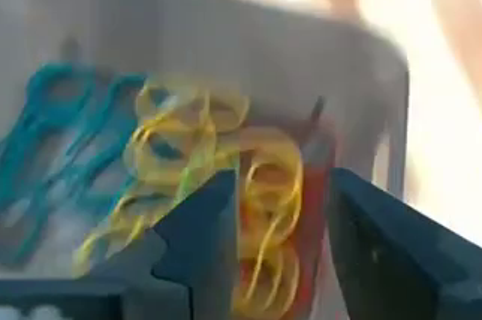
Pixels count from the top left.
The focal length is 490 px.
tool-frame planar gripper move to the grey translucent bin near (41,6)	131mm left and 14mm up
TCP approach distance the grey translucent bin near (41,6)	194mm
